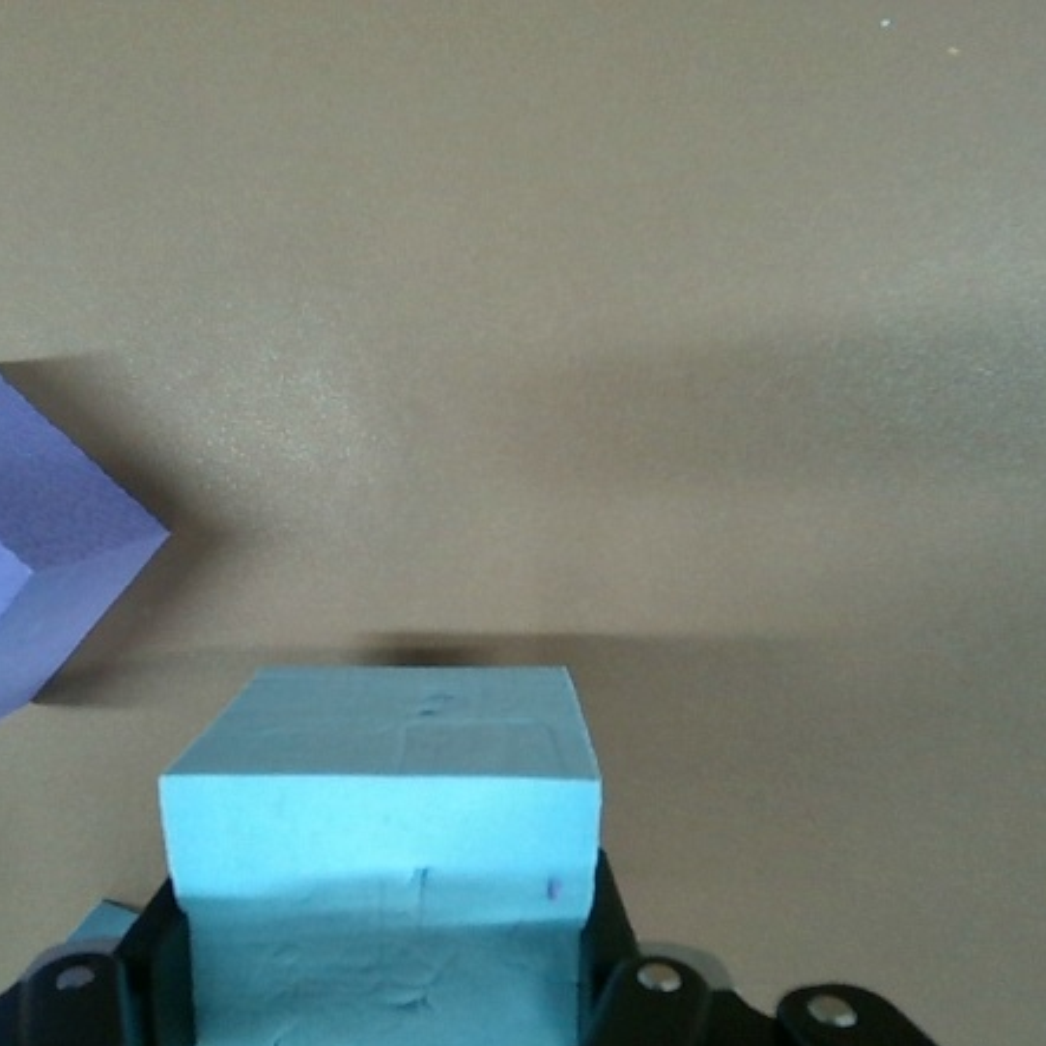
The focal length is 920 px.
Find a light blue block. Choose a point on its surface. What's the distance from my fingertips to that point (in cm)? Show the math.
Where the fingertips would meet: at (393, 922), depth ≈ 16.4 cm
Light blue block: at (383, 832), depth ≈ 12.8 cm
Ahead = object depth − fingertip depth = 12.8 − 16.4 = -3.6 cm
Right of the fingertips ≈ 0.1 cm
Down from the fingertips ≈ -2.7 cm
Distance = √(ahead² + right² + down²) = √((-3.6)² + 0.1² + (-2.7)²) = 4.5 cm
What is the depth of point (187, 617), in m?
0.221
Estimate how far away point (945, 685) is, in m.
0.204
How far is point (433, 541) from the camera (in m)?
0.211
